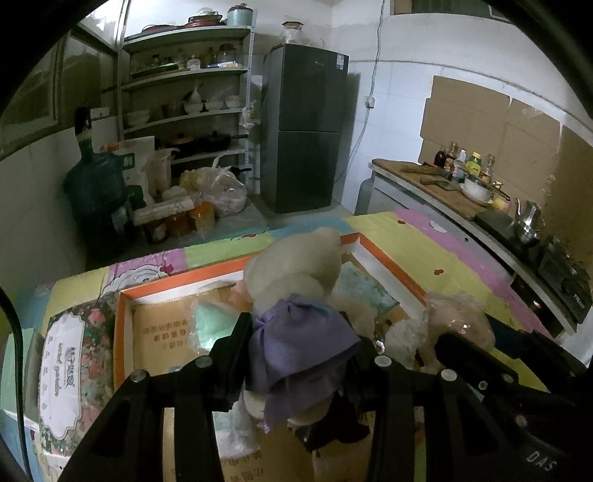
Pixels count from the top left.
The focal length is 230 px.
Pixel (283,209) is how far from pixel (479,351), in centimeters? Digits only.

195.0

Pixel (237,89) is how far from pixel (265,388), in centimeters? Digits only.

197.3

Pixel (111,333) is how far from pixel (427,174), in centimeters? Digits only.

127.1

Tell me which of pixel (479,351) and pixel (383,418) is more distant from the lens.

pixel (479,351)

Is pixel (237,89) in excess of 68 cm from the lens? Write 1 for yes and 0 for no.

1

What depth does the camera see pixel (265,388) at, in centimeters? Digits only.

7.0

